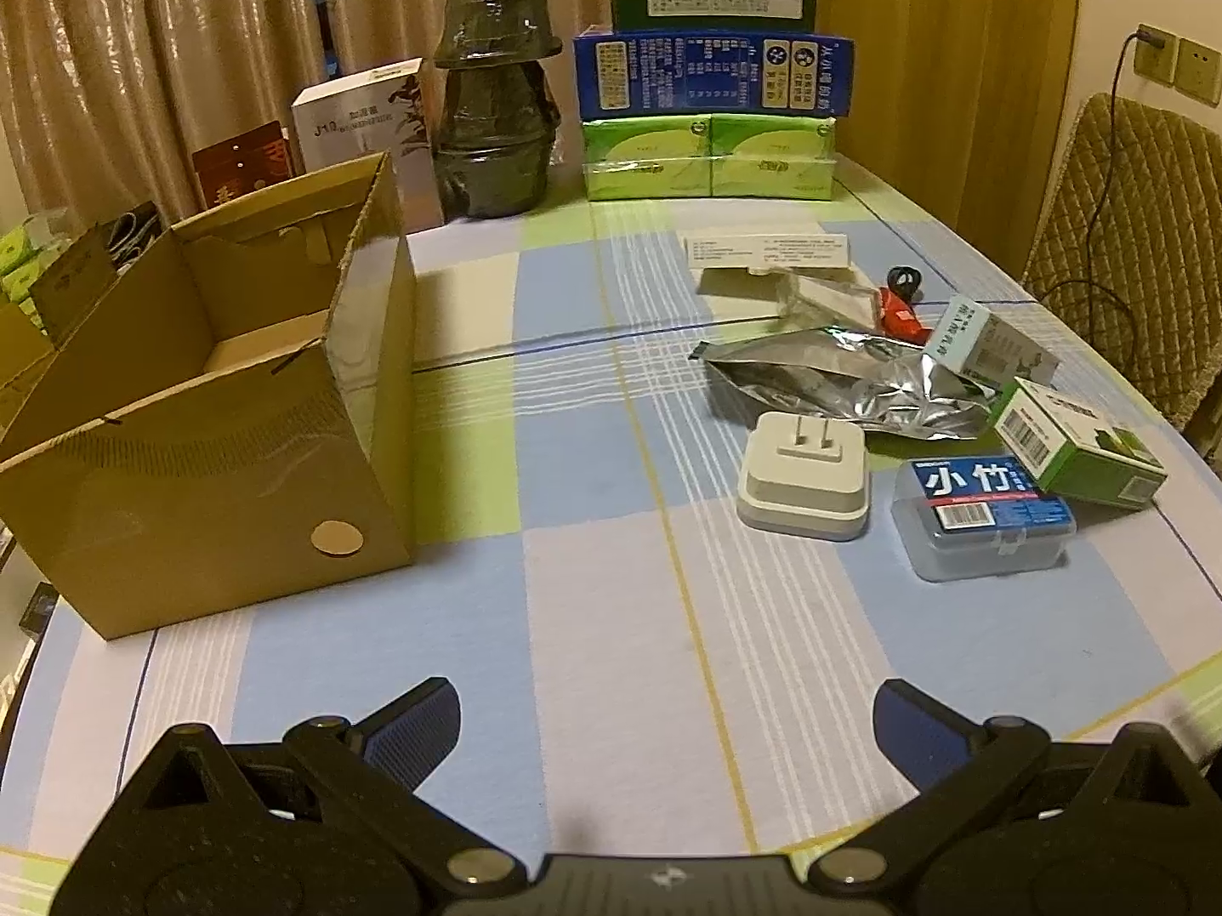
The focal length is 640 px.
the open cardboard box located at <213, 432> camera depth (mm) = 208
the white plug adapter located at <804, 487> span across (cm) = 6
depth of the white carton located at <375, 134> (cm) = 50
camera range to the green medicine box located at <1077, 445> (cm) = 25
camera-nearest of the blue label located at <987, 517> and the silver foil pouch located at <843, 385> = blue label
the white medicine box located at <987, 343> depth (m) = 0.30
